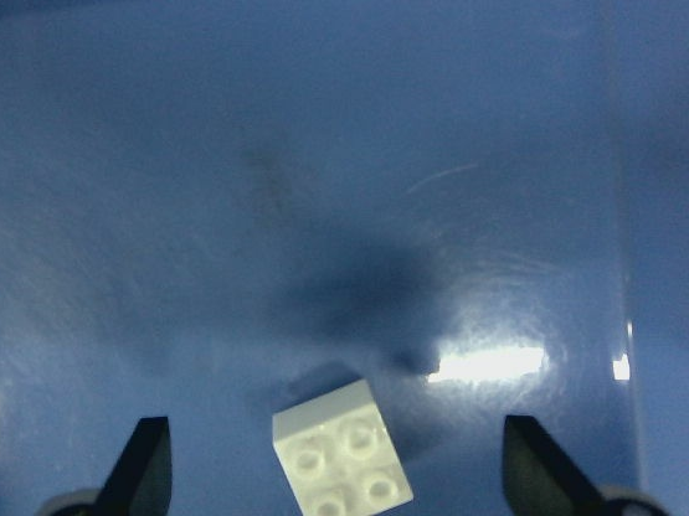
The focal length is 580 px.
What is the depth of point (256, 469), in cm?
18.6
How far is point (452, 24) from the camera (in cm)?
17.1
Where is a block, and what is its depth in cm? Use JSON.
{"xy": [332, 442], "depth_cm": 16.6}
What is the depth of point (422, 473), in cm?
18.7
